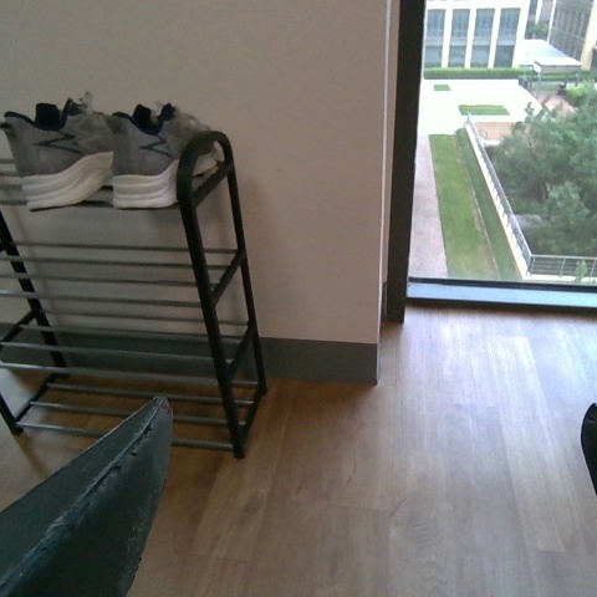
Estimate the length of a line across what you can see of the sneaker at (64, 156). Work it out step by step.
Real span ≈ 14.1 cm
Edge pixels: (42, 104), (83, 200)
Span in the image = √((83 − 42)² + (200 − 104)²) = 104 px
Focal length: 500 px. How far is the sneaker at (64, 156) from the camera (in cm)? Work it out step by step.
Distance from the camera = focal length × real span / span in the image = 500 × 14.1 / 104 = 67.8 cm
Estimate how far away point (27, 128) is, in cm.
65.2
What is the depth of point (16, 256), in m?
0.881
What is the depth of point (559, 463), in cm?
92.2
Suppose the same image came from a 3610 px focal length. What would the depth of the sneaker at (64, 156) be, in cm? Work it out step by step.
Distance from the camera = focal length × real span / span in the image = 3610 × 14.1 / 104 = 489.4 cm
